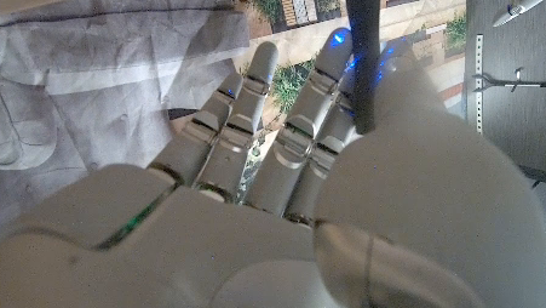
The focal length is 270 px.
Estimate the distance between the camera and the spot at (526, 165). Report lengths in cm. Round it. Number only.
194
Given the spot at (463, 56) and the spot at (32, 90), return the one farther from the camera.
spot at (463, 56)
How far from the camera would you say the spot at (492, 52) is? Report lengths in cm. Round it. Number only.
183
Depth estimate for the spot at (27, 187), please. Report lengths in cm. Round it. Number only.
49
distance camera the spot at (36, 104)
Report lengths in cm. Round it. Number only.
48
